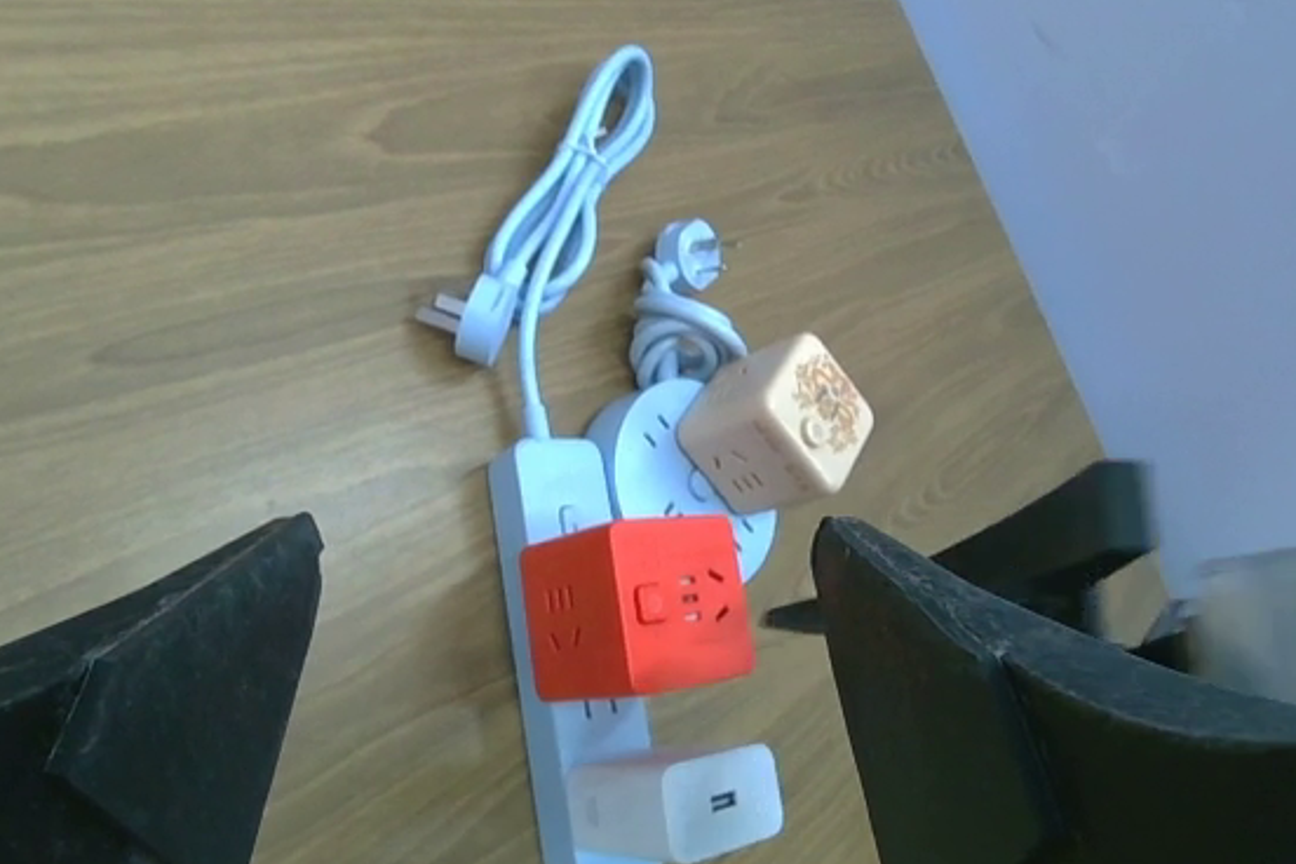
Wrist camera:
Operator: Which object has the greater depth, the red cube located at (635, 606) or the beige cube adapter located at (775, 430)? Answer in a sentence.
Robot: I think the beige cube adapter.
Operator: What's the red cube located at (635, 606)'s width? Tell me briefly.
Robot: Roughly 5.7 cm.
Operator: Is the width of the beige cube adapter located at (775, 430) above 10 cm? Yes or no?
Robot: no
